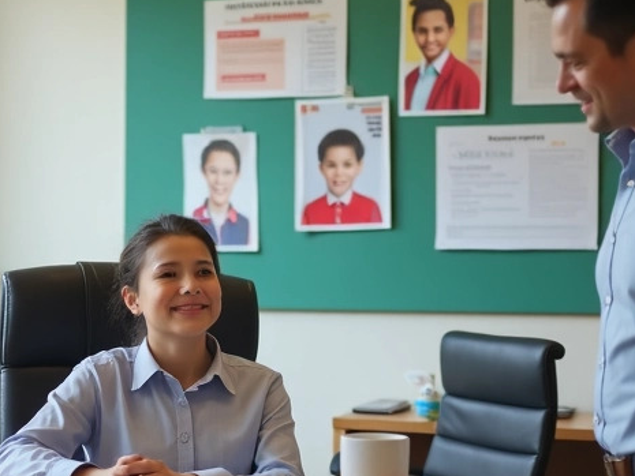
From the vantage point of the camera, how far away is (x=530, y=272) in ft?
14.2

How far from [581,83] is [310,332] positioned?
244 centimetres

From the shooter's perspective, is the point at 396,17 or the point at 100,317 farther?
the point at 396,17

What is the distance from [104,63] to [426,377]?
1452mm

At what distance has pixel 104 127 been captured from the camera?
4735mm

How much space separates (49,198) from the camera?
4777mm

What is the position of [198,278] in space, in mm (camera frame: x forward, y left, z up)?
(2693, 215, -74)

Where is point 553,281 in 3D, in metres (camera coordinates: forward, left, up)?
(4.29, -0.66, -0.13)

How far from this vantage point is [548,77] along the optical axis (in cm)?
432

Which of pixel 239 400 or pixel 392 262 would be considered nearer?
pixel 239 400

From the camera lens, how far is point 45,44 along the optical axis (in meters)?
4.80

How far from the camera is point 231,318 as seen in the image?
3.01m

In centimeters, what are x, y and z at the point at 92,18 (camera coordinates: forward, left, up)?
(476, 72, 70)

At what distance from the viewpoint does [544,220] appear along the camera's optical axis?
14.1ft

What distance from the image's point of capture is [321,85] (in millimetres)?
4500

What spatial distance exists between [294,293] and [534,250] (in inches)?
28.5

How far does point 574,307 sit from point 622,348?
219cm

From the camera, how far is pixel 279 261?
14.8 feet

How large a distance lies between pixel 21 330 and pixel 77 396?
12.3 inches

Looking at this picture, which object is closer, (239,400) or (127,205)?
(239,400)

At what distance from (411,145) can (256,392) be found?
184cm
